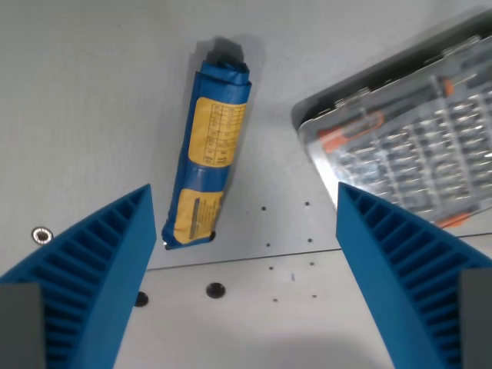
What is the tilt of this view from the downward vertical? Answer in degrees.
26 deg
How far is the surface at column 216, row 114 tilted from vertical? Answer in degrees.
87 deg
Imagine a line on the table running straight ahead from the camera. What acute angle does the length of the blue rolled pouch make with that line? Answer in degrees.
16 deg
